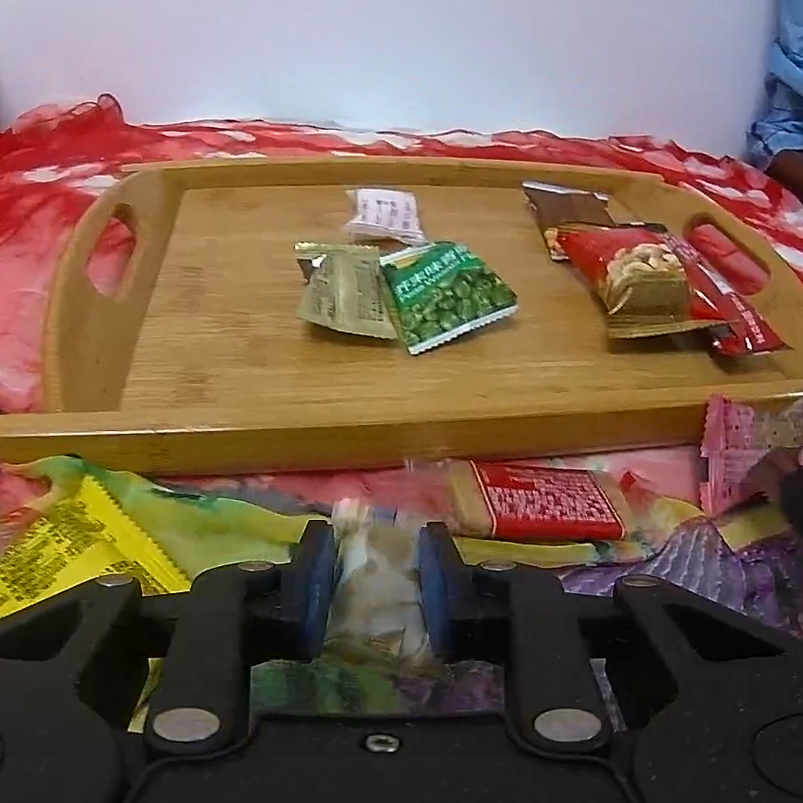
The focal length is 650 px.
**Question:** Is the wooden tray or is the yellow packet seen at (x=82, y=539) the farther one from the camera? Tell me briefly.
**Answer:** The wooden tray is farther.

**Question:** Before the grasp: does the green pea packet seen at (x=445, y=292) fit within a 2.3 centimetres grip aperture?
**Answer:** No.

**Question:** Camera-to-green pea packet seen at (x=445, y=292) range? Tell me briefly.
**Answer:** Somewhere near 26.5 centimetres.

